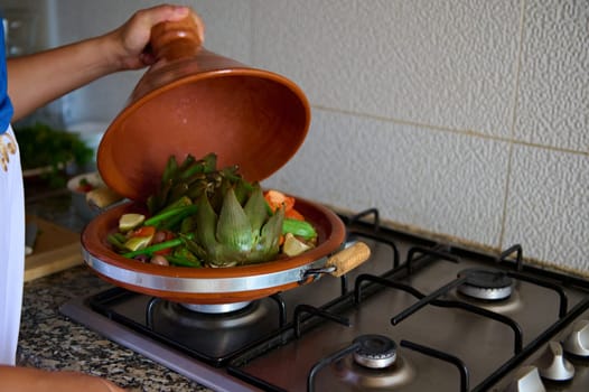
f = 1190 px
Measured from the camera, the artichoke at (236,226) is 4.1ft away.
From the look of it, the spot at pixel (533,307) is 4.4ft from the camera.
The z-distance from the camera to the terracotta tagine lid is 4.7ft.
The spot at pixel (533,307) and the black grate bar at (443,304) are 0.4ft apart.
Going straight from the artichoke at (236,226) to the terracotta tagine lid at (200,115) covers 0.7ft.
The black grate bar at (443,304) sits 4.2ft from the camera.
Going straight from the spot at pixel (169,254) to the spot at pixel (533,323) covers 1.3ft.
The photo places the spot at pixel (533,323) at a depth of 4.3ft.
